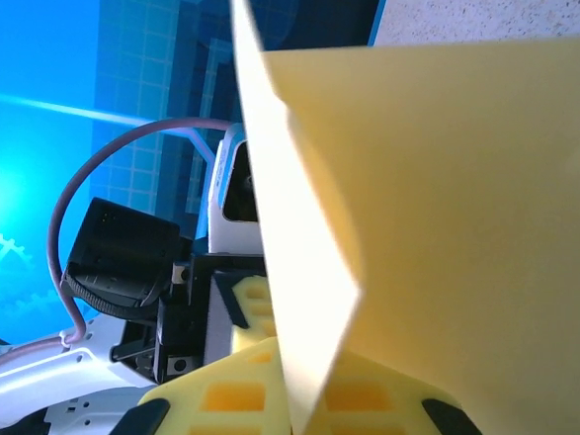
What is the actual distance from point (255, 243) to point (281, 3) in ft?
1.678

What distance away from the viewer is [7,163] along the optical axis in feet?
1.854

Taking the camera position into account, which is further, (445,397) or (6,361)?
(6,361)

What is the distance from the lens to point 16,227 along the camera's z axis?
1.966 feet

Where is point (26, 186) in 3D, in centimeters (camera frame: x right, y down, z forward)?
(-40.3, -4.8, 58.4)

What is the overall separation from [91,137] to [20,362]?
0.366m

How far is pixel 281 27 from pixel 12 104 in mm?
409

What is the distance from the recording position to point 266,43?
599 millimetres

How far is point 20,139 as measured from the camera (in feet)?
1.839

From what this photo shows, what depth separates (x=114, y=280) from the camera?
0.228m

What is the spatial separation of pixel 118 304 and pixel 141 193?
0.453m

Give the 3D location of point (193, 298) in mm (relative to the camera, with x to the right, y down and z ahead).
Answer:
(-45, 38, 181)

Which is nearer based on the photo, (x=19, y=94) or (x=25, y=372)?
(x=25, y=372)

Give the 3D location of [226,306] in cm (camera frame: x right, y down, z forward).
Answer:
(-2.3, 3.3, 14.3)

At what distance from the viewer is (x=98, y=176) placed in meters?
0.622

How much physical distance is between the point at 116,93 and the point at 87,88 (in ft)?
0.130

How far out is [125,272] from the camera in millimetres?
228

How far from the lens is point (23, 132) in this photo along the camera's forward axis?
559 mm

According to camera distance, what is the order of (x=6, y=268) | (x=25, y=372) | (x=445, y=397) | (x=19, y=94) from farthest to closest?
(x=6, y=268), (x=19, y=94), (x=25, y=372), (x=445, y=397)

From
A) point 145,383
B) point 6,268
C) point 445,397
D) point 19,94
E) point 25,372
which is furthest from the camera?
point 6,268

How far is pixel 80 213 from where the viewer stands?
63.4cm

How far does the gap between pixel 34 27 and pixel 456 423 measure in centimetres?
66.8

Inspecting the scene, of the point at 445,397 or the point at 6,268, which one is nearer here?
the point at 445,397
